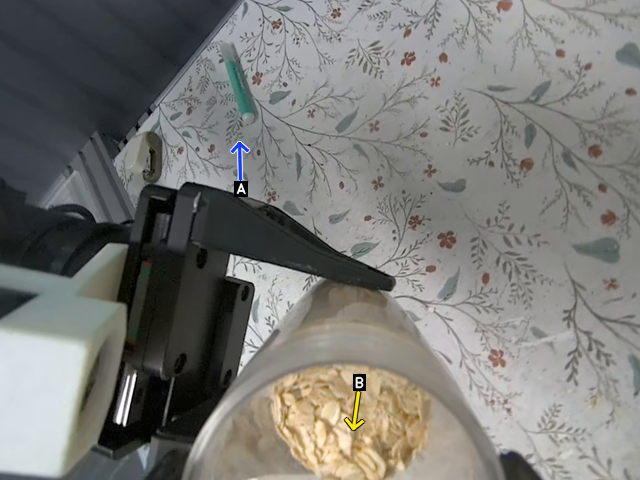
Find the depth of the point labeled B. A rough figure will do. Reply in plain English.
About 14 centimetres from the camera.
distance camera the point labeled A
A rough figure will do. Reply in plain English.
Maybe 56 centimetres.
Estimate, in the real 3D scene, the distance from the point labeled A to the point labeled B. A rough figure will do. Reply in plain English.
About 47 centimetres.
